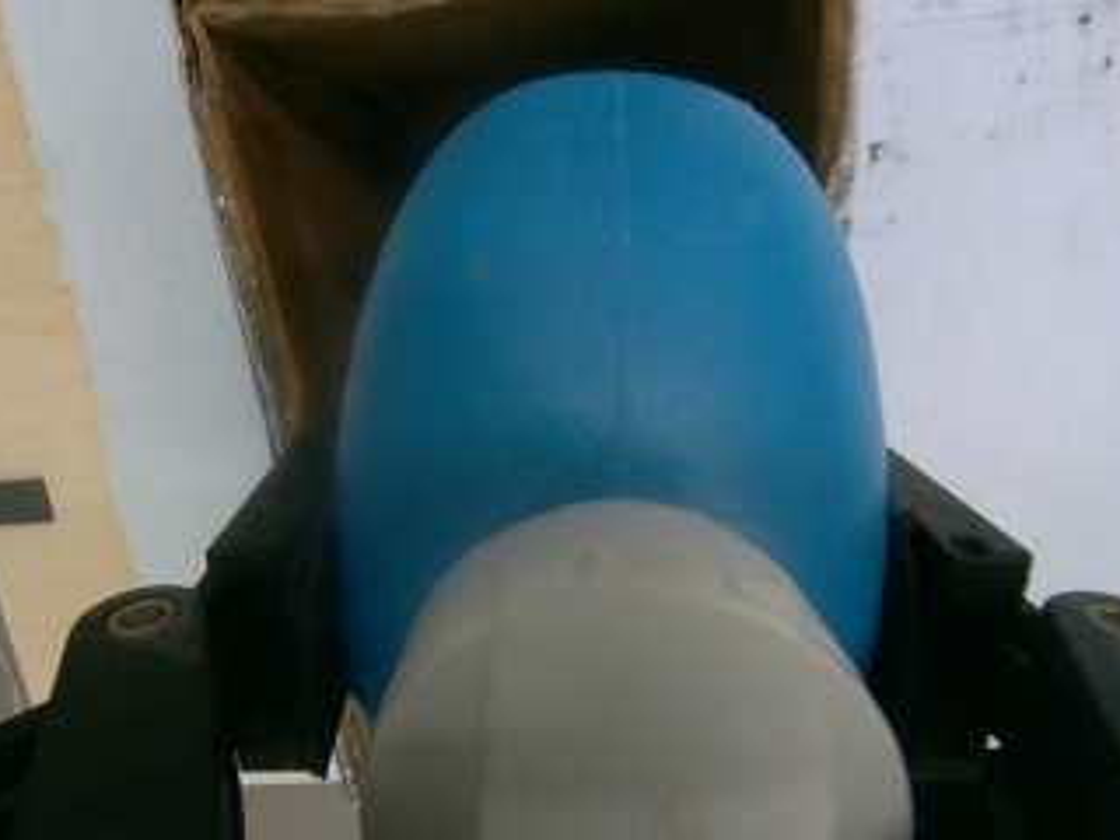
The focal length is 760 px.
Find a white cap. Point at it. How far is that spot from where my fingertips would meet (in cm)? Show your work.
Where the fingertips would meet: at (569, 470), depth ~ 11.4 cm
White cap: at (631, 701), depth ~ 5.3 cm
Ahead = object depth - fingertip depth = 5.3 - 11.4 = -6.1 cm
Right of the fingertips ~ -0.1 cm
Down from the fingertips ~ 1.2 cm
Straight-line distance = sqrt(ahead**2 + right**2 + down**2) = sqrt((-6.1)**2 + (-0.1)**2 + 1.2**2) = 6.2 cm
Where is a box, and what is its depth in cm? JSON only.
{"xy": [337, 113], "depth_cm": 18.9}
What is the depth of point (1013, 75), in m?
0.259
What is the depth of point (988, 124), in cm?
26.4
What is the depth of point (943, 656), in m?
0.074
